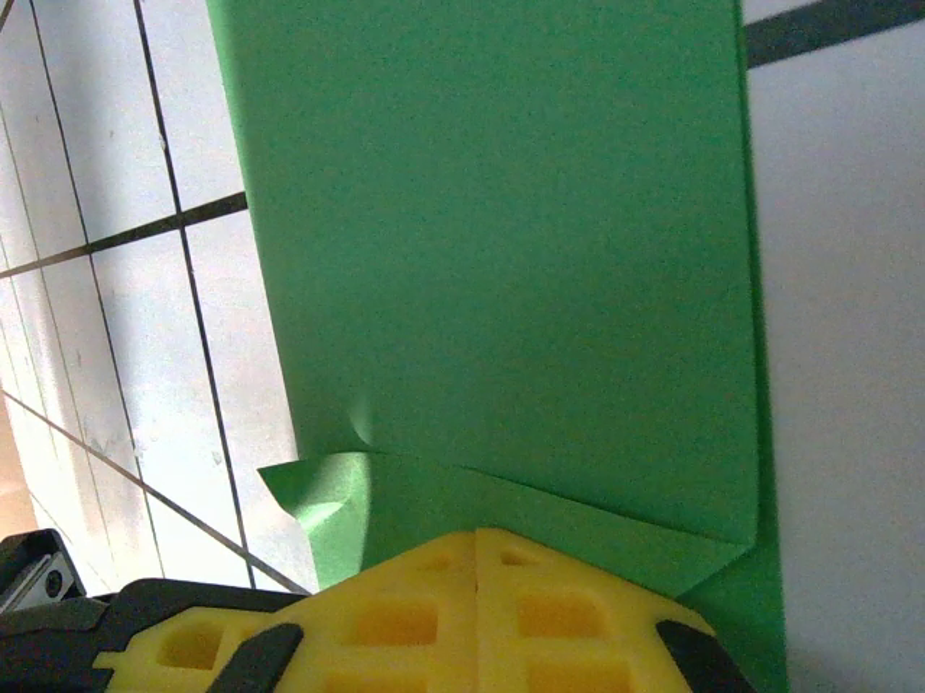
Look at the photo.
| offset from gripper axis to the paper at (492, 246) (millimeters; use signs: + is right and up) | 2, 50 |
